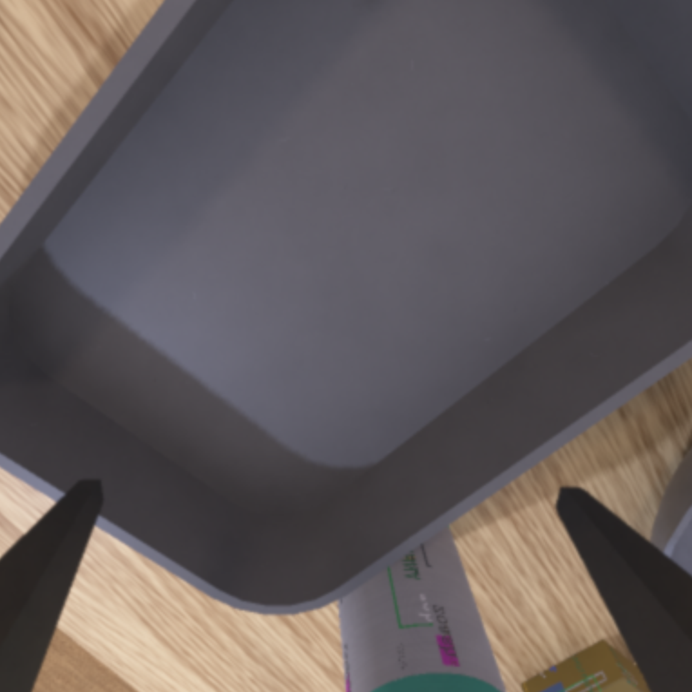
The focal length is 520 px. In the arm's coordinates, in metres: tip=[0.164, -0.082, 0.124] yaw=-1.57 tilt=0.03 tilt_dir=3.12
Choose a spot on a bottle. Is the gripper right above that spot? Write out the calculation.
Bottle: at (421, 651)
Where the gripper would land: (312, 304)
Gap right in the picture ≈ 0.035 m
Gap up in the picture ≈ -0.089 m
Picture right, in the arm's axes = (cos(yaw), sin(yaw)) = (cos(-1.57), sin(-1.57)) = (0.001, -1.000)
Picture up, in the arm's axes = (-sin(yaw), cos(yaw)) = (1.000, 0.001)
Move = gap right × picture right + gap up × picture up = 0.035 × (0.001, -1.000) + (-0.089) × (1.000, 0.001) = (-0.089, -0.035) m
New position = tip + move = (0.164, -0.082) + (-0.089, -0.035) = (0.075, -0.117) m
Length of the move = √((-0.089)² + (-0.035)²) = 0.096 m
Lined up (within 0.02 m)? 0.096 ≥ 0.02, so no
